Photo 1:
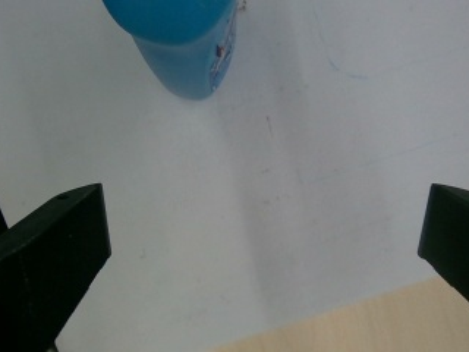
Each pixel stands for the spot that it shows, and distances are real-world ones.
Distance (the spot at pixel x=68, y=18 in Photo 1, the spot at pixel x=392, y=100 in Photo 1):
27.7 centimeters
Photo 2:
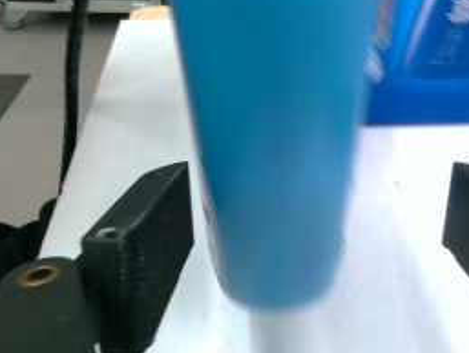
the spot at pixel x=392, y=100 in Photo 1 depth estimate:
27.6 centimeters
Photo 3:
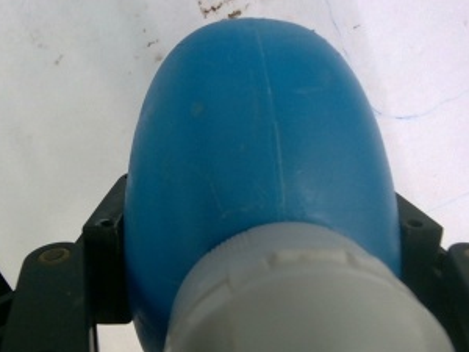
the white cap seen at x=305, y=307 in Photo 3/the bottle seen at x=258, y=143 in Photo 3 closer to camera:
the white cap
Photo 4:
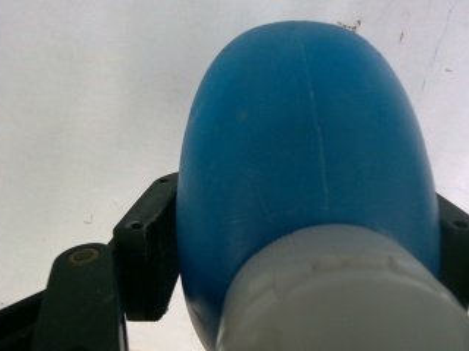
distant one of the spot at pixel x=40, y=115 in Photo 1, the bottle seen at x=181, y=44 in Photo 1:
the spot at pixel x=40, y=115 in Photo 1
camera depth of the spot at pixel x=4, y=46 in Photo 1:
25.0 centimeters
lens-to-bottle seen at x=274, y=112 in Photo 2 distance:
7.3 centimeters
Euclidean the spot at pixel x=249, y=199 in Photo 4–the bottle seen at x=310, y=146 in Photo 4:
1.8 centimeters
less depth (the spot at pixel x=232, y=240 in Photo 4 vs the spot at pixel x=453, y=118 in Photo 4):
the spot at pixel x=232, y=240 in Photo 4
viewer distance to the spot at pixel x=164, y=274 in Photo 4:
8.3 centimeters
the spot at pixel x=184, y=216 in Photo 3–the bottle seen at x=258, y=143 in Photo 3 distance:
2.1 centimeters
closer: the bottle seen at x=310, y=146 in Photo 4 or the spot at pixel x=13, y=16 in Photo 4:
the bottle seen at x=310, y=146 in Photo 4
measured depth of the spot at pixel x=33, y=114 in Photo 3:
22.7 centimeters
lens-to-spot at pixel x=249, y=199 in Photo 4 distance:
6.9 centimeters
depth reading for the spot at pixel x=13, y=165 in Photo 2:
129.7 centimeters
